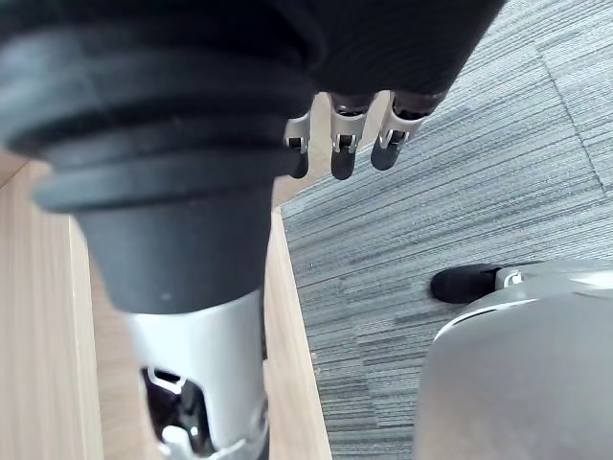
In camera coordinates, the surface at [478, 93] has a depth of 0.57 m.
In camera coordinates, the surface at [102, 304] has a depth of 0.33 m.
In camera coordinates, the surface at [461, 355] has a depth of 0.13 m.
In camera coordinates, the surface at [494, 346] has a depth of 0.12 m.
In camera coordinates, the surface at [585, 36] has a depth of 0.49 m.
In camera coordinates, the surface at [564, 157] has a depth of 0.49 m.
